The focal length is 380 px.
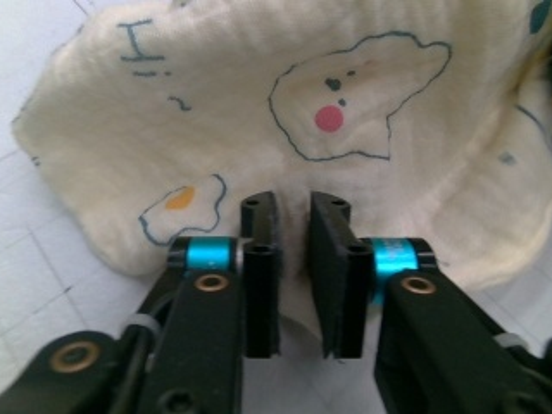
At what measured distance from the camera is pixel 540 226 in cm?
10.4

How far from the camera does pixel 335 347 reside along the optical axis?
0.08 m

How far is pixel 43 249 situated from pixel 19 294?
0.01m

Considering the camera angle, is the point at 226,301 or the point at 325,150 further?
the point at 325,150

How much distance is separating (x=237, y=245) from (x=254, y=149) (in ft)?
0.11

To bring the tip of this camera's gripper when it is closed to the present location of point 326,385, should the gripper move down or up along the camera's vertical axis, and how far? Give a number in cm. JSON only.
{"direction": "down", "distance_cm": 4.1}

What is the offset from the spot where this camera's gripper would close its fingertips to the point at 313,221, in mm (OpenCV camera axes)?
(6, -4, -19)

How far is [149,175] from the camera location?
100mm

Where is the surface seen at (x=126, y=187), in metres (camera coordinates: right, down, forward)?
(-0.041, -0.005, 0.100)

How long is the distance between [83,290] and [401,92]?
0.11 m

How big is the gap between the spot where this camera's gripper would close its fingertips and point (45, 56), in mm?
125

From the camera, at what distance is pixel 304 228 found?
0.10 metres

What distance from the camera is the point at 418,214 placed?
10.8cm

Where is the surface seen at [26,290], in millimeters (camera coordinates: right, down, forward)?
(-74, 25, 107)

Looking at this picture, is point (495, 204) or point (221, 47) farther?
point (495, 204)

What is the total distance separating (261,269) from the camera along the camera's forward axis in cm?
7.3

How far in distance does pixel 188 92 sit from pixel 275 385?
0.08m

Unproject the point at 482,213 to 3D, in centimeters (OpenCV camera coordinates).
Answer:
(5.7, 0.2, 10.6)

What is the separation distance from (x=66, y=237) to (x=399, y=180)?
10.2cm

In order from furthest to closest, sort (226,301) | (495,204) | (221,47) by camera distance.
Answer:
1. (495,204)
2. (221,47)
3. (226,301)

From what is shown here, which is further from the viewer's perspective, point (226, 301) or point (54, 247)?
point (54, 247)

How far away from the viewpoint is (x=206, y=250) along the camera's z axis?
0.256 feet

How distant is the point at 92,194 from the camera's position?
0.10 m

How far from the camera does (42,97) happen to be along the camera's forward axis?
0.09 m

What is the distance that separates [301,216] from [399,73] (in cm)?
4.5

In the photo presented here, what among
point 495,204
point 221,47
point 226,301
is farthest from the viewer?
point 495,204

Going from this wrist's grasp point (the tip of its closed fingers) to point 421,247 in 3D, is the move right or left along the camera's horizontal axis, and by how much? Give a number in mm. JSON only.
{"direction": "right", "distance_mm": 26}
